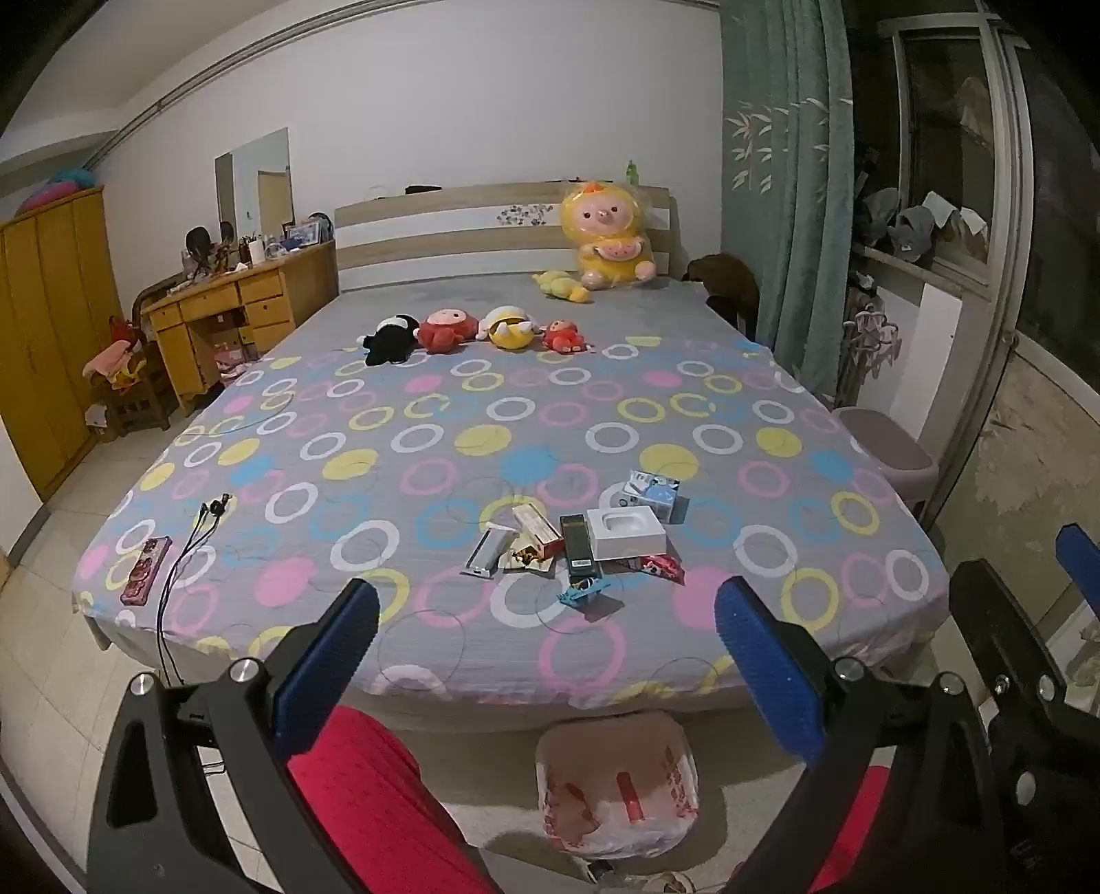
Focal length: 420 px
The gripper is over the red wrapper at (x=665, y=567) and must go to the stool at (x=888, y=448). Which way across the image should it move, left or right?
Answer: Right
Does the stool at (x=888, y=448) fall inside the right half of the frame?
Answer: Yes
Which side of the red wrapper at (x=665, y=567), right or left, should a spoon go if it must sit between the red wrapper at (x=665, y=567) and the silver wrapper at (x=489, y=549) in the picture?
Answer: Left
